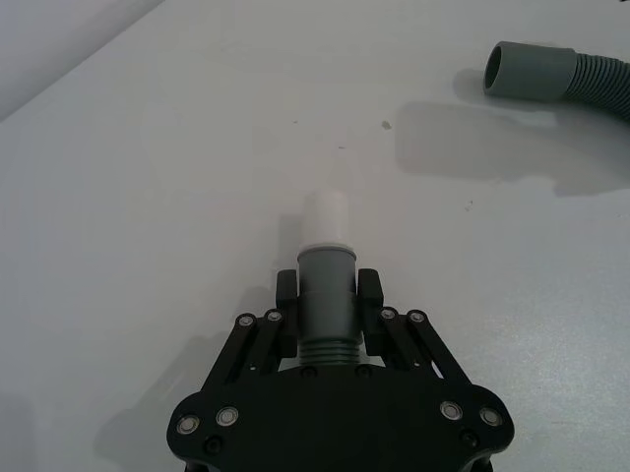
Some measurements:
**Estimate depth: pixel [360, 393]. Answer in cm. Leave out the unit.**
10.1

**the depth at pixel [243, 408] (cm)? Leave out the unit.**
10.0

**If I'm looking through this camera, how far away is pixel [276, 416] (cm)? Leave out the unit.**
9.7

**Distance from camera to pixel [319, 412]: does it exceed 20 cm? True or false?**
False

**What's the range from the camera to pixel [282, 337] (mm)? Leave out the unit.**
142

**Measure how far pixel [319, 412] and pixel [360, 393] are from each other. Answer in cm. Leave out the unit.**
1.2

